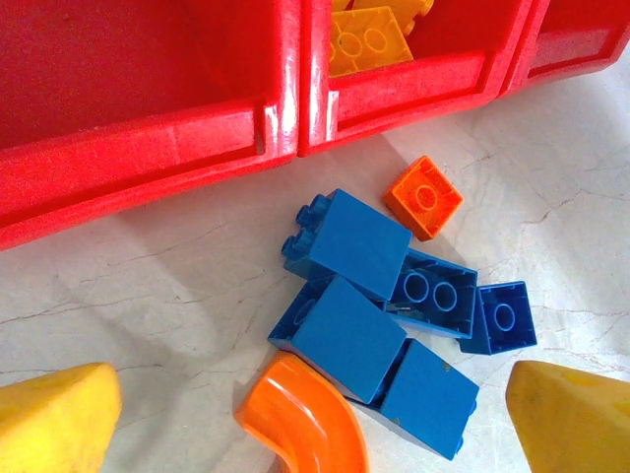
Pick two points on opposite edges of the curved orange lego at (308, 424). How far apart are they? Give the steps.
Actual size: about 3.1 cm
Edges: (277, 454), (340, 395)
Apparent size = sqrt((340 - 277)^2 + (454 - 395)^2) = 86 px
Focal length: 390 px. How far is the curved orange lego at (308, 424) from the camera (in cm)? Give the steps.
Distance from the camera = focal length * actual size / apparent size = 390 * 3.1 / 86 = 14.1 cm
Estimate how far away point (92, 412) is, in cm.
8.3
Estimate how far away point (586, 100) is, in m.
0.28
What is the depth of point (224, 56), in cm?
15.7
